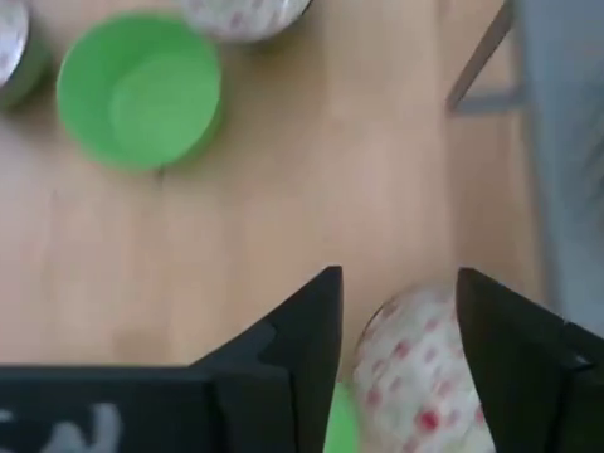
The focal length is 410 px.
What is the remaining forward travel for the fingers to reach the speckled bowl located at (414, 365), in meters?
0.167

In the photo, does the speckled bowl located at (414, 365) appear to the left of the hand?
No.

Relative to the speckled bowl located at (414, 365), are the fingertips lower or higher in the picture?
Higher.

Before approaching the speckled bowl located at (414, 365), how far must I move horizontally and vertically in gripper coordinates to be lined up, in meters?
0.031 right, then 0.160 down

